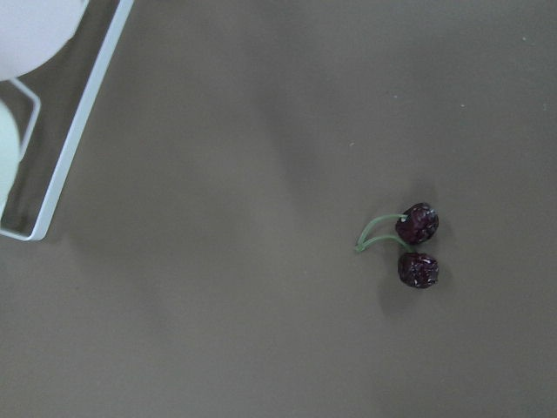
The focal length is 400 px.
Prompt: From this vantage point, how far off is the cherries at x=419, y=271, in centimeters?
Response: The cherries at x=419, y=271 appears at a camera distance of 25 cm.

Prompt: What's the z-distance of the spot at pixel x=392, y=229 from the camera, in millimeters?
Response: Seen from the camera, the spot at pixel x=392, y=229 lies at a depth of 269 mm.

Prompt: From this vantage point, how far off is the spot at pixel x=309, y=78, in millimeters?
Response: Looking through the camera, the spot at pixel x=309, y=78 is about 274 mm away.

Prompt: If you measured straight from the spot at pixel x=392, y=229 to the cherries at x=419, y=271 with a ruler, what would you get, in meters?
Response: Straight-line distance, the spot at pixel x=392, y=229 to the cherries at x=419, y=271: 0.03 m.

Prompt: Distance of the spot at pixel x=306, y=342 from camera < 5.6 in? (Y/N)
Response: N.

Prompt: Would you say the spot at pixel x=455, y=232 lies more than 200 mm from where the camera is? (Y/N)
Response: Y.

